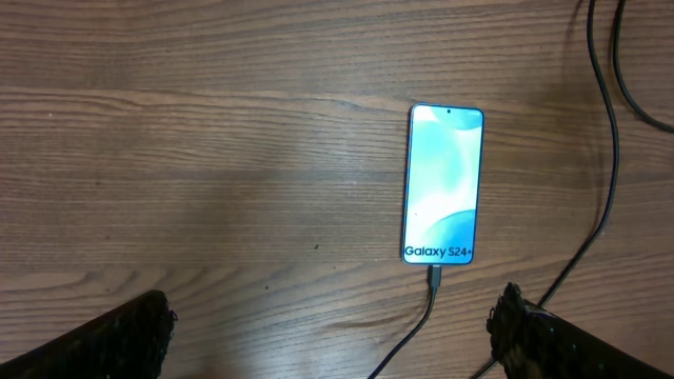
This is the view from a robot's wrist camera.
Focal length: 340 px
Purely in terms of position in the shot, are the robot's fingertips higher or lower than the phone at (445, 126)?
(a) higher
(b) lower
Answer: (b) lower
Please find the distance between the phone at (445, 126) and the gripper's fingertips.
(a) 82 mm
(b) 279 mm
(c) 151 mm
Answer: (b) 279 mm
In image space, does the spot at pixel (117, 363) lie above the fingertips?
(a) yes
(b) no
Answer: (b) no
